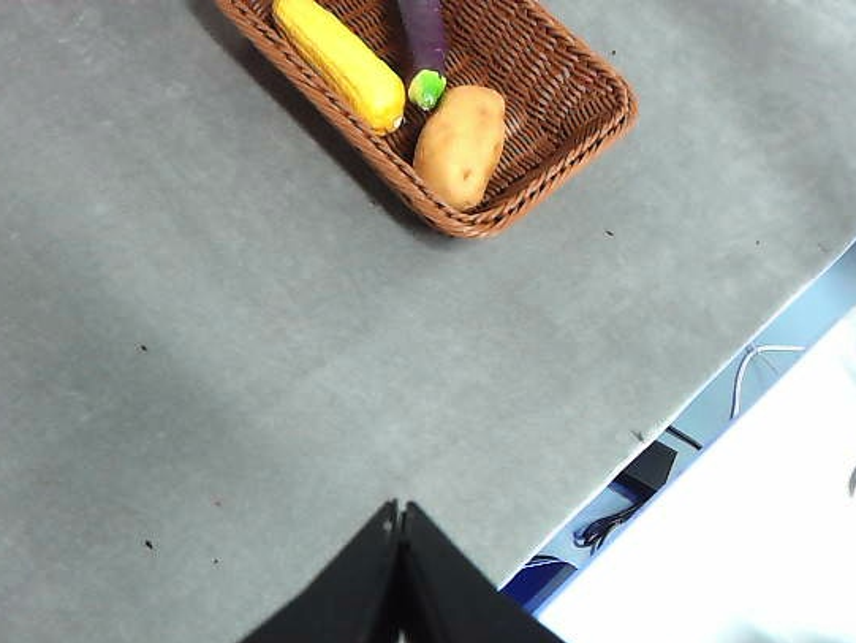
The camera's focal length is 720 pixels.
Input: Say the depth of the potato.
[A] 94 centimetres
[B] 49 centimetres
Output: [B]
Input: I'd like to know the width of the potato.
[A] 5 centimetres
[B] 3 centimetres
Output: [A]
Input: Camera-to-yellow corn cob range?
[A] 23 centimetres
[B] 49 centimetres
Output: [B]
